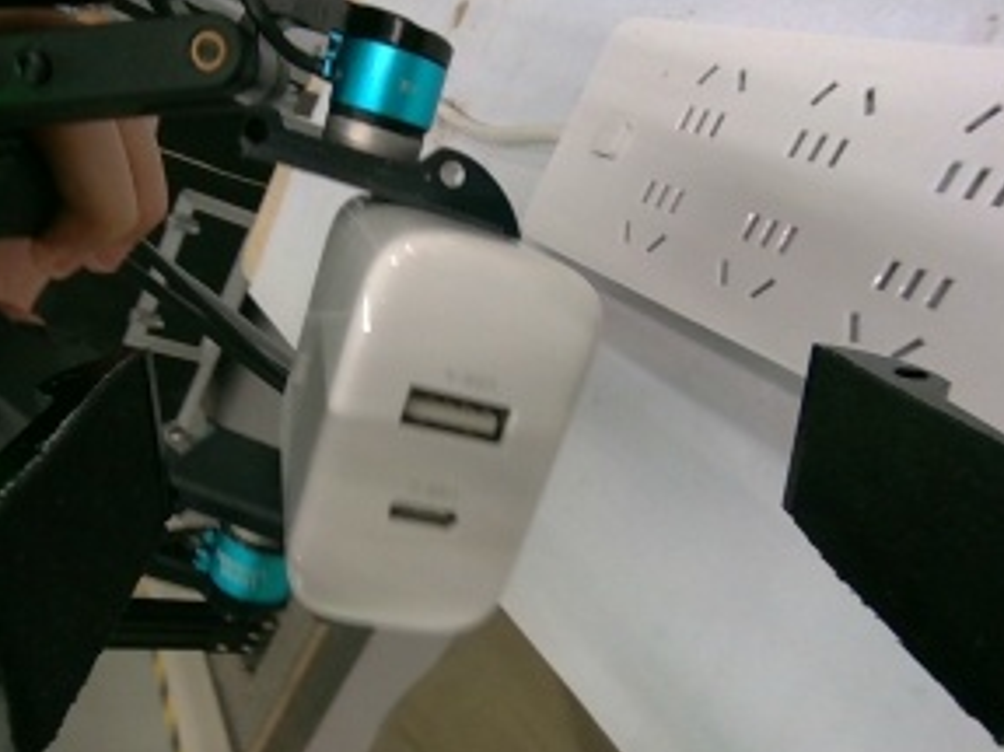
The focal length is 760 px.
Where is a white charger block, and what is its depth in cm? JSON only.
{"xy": [449, 323], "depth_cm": 6.7}
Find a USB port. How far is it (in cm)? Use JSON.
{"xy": [435, 410], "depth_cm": 7.0}
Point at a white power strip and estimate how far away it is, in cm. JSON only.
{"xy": [862, 194], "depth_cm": 19.2}
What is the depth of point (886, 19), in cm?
22.6
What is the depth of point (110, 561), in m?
0.10
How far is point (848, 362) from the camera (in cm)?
11.7
